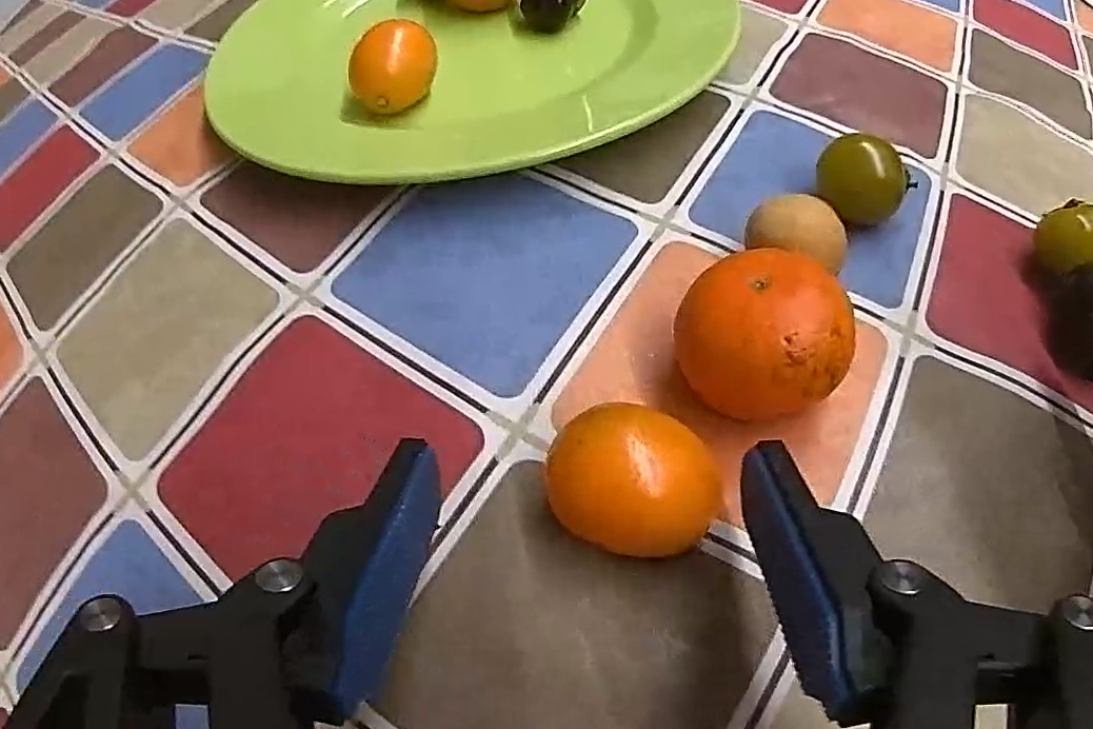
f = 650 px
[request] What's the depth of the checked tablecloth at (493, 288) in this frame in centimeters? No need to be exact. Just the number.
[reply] 17
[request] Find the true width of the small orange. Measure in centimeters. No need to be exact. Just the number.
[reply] 4
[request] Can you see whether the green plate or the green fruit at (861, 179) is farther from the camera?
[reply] green plate
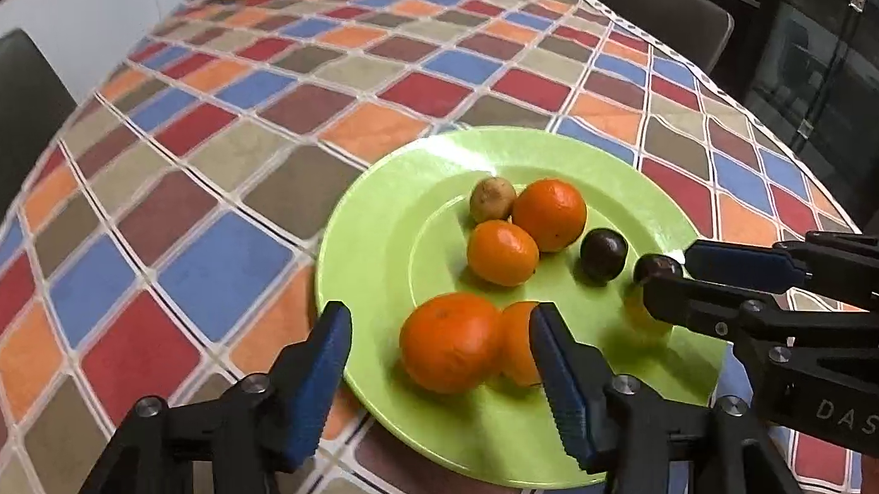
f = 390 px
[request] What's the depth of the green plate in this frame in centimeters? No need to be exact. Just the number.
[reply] 20
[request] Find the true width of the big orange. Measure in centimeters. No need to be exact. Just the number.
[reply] 4
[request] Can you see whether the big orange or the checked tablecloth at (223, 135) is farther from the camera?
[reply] checked tablecloth
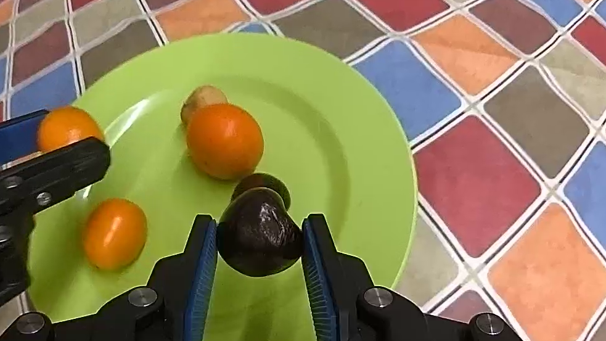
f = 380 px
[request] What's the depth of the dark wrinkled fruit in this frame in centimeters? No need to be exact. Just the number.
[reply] 11
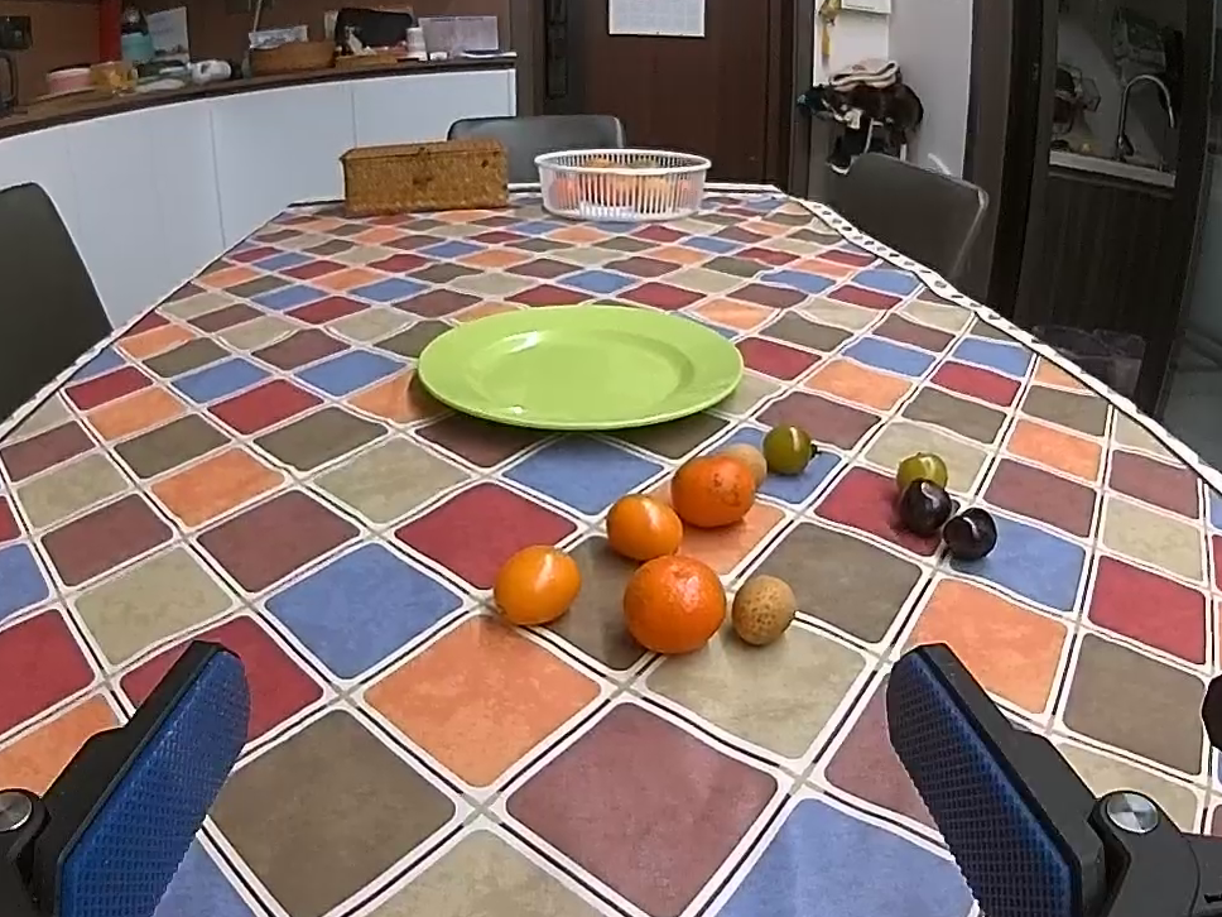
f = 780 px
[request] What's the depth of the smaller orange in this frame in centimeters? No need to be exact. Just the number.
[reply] 30
